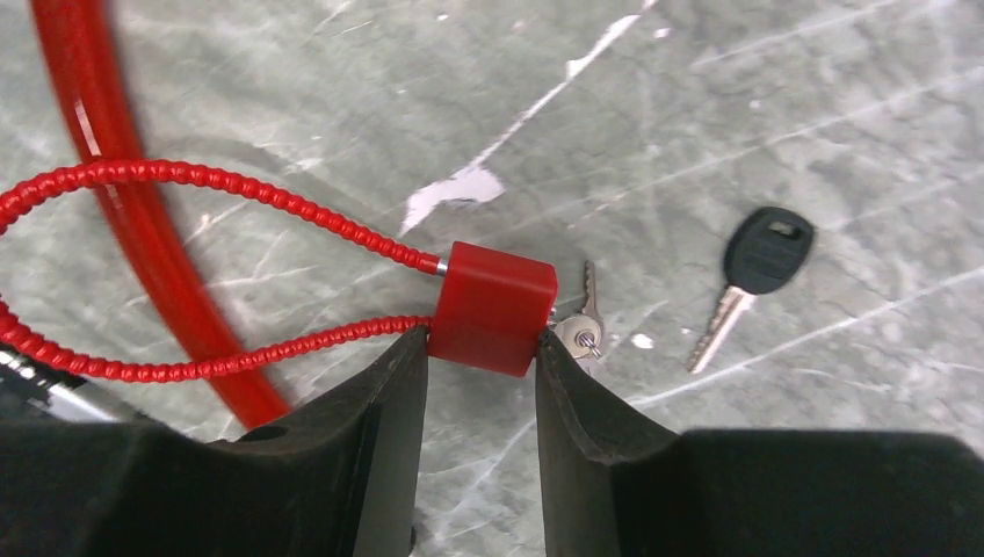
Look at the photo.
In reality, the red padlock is 31 mm wide.
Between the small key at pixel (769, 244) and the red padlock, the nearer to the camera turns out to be the red padlock.
